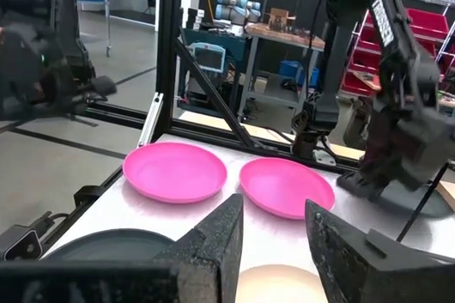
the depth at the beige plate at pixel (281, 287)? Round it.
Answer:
Roughly 14 in.
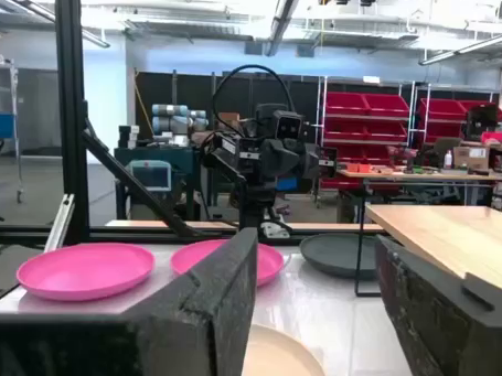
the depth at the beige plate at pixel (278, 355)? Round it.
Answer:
Roughly 15 in.
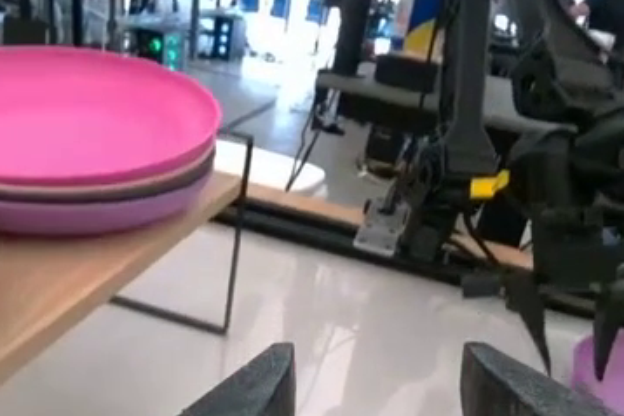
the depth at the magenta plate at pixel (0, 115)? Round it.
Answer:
Roughly 14 in.
